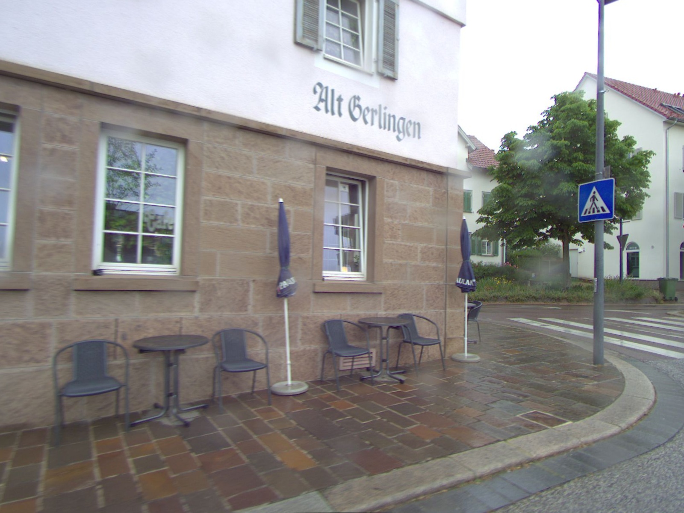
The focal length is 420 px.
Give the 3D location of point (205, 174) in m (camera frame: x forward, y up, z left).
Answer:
(4.69, 0.88, 1.51)

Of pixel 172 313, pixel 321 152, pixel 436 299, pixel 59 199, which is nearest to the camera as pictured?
pixel 59 199

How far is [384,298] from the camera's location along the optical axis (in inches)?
238

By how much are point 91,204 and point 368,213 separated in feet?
11.1

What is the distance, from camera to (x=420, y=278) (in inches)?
254

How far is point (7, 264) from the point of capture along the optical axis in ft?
12.3

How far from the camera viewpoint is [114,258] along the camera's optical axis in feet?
14.3

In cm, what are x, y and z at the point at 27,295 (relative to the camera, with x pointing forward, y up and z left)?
(376, -34, 280)

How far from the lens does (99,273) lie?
4.23 meters

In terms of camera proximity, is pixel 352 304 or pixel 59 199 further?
pixel 352 304

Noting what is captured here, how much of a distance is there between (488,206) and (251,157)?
19438 millimetres

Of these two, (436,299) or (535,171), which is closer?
(436,299)

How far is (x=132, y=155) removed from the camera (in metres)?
4.64

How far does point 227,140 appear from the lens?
4870mm

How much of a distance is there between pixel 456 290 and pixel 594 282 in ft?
54.4

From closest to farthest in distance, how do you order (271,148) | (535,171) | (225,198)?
(225,198) → (271,148) → (535,171)

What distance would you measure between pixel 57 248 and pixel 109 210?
734 mm

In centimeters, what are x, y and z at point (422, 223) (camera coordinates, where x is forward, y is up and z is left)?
(650, 49, -124)

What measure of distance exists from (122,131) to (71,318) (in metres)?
1.89

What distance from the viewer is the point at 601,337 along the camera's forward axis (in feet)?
29.5

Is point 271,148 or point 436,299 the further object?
point 436,299

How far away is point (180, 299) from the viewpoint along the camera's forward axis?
4.51 metres

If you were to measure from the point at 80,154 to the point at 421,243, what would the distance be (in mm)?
4514
